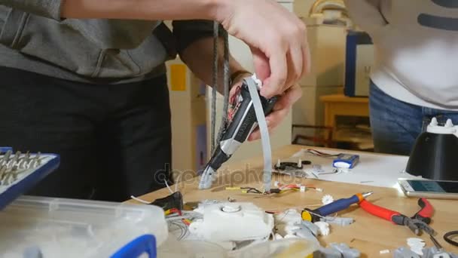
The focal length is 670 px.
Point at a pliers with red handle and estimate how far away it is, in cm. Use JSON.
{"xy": [403, 219], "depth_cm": 99.9}
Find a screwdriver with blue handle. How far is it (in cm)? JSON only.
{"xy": [333, 207], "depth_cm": 103.9}
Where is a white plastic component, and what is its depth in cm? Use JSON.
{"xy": [233, 222], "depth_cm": 93.0}
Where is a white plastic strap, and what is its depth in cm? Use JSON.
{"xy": [263, 133], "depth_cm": 101.8}
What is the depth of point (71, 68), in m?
1.12
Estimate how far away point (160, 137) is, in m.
1.28
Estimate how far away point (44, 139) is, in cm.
111.0
